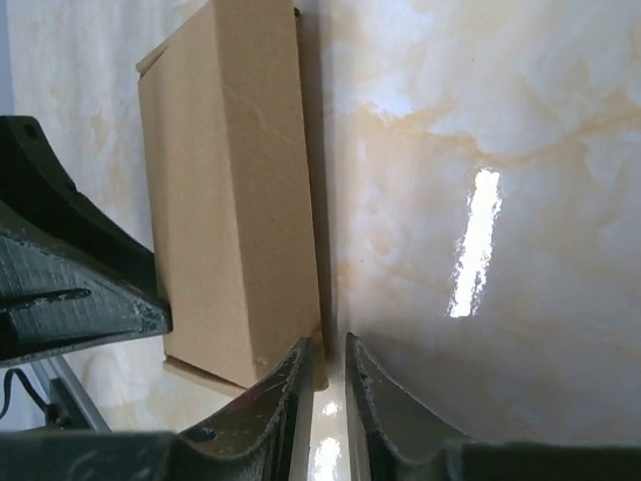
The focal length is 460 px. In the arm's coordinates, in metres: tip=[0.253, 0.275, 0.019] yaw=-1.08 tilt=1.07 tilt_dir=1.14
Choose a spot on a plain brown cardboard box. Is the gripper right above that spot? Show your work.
Plain brown cardboard box: at (220, 100)
Spot straight below the gripper: (349, 343)
Offset right in the image ≈ -0.018 m
Offset up in the image ≈ 0.075 m
Image right, in the arm's axes = (cos(yaw), sin(yaw)) = (cos(-1.08), sin(-1.08)) = (0.471, -0.882)
Image up, in the arm's axes = (-sin(yaw), cos(yaw)) = (0.882, 0.471)
Move = offset right × image right + offset up × image up = -0.018 × (0.471, -0.882) + 0.075 × (0.882, 0.471) = (0.058, 0.051) m
Goal = tip + move = (0.253, 0.275) + (0.058, 0.051) = (0.311, 0.326) m
Length of the move = √(0.058² + 0.051²) = 0.077 m
Lined up (within 0.02 m)? 0.077 ≥ 0.02, so no
